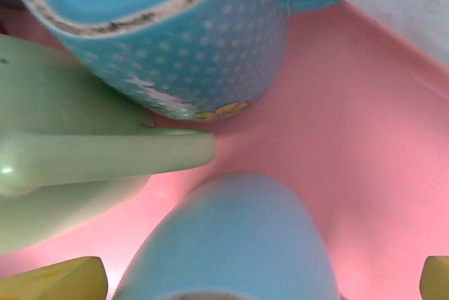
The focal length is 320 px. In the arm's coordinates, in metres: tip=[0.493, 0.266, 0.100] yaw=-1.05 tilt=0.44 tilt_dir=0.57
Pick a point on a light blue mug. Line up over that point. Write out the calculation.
Light blue mug: at (181, 29)
Going straight down, the gripper lands at: (264, 272)
Gap right in the picture ≈ -0.018 m
Gap up in the picture ≈ 0.062 m
Picture right, in the arm's axes = (cos(yaw), sin(yaw)) = (cos(-1.05), sin(-1.05)) = (0.498, -0.867)
Picture up, in the arm's axes = (-sin(yaw), cos(yaw)) = (0.867, 0.498)
Move = gap right · picture right + gap up · picture up = -0.018 · (0.498, -0.867) + 0.062 · (0.867, 0.498) = (0.045, 0.046) m
New position = tip + move = (0.493, 0.266) + (0.045, 0.046) = (0.538, 0.312) m
Distance to move = √(0.045² + 0.046²) = 0.064 m
Lined up before moving (within 0.02 m)? 0.064 ≥ 0.02, so no
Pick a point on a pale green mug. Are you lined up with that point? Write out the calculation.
Pale green mug: at (80, 147)
Going straight down, the gripper lands at: (264, 272)
Gap right in the picture ≈ -0.051 m
Gap up in the picture ≈ 0.036 m
Picture right, in the arm's axes = (cos(yaw), sin(yaw)) = (cos(-1.05), sin(-1.05)) = (0.498, -0.867)
Picture up, in the arm's axes = (-sin(yaw), cos(yaw)) = (0.867, 0.498)
Move = gap right · picture right + gap up · picture up = -0.051 · (0.498, -0.867) + 0.036 · (0.867, 0.498) = (0.006, 0.062) m
New position = tip + move = (0.493, 0.266) + (0.006, 0.062) = (0.499, 0.328) m
Distance to move = √(0.006² + 0.062²) = 0.062 m
Lined up (within 0.02 m)? 0.062 ≥ 0.02, so no
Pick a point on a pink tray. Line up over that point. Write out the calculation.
Pink tray: at (402, 159)
Going straight down, the gripper lands at: (264, 272)
Gap right in the picture ≈ 0.072 m
Gap up in the picture ≈ 0.030 m
Picture right, in the arm's axes = (cos(yaw), sin(yaw)) = (cos(-1.05), sin(-1.05)) = (0.498, -0.867)
Picture up, in the arm's axes = (-sin(yaw), cos(yaw)) = (0.867, 0.498)
Move = gap right · picture right + gap up · picture up = 0.072 · (0.498, -0.867) + 0.030 · (0.867, 0.498) = (0.062, -0.047) m
New position = tip + move = (0.493, 0.266) + (0.062, -0.047) = (0.555, 0.219) m
Distance to move = √(0.062² + (-0.047)²) = 0.078 m
Lined up before moving (within 0.02 m)? 0.078 ≥ 0.02, so no
